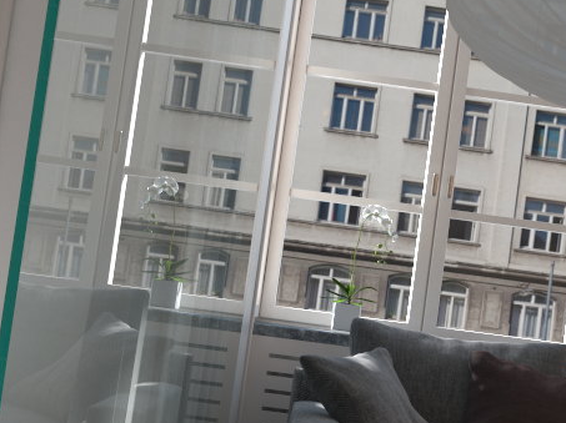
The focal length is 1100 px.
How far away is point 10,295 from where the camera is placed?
85 centimetres

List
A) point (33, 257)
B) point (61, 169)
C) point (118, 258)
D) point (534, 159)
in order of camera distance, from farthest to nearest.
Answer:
point (534, 159) > point (118, 258) > point (61, 169) > point (33, 257)

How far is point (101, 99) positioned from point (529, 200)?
58.5m

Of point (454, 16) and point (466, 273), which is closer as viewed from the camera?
point (454, 16)

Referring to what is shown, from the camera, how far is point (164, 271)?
165 cm

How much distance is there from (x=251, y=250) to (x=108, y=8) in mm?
2667

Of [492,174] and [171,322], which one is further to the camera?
[492,174]

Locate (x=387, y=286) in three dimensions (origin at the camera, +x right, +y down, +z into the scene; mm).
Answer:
(5771, 4123, 60335)

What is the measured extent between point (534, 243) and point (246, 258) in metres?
55.8

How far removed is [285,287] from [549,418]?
192ft

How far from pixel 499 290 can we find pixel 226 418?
55811 mm

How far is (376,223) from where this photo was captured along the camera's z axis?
200 ft

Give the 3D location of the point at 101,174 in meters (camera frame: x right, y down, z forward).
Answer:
(-0.18, -0.04, 1.11)

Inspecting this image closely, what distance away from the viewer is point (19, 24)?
3.80 meters

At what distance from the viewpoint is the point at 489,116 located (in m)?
59.5

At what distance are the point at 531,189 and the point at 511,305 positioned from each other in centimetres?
627

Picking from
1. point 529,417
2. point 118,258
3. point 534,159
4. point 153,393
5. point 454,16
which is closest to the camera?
point 118,258

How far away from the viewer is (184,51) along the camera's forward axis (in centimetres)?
157

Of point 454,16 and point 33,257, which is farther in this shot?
point 454,16

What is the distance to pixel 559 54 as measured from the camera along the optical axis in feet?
7.27

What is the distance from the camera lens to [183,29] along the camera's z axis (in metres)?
1.53

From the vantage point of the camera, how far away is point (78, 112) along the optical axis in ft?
3.21

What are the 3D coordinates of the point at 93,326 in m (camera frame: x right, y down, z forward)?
(-0.20, 0.12, 1.17)
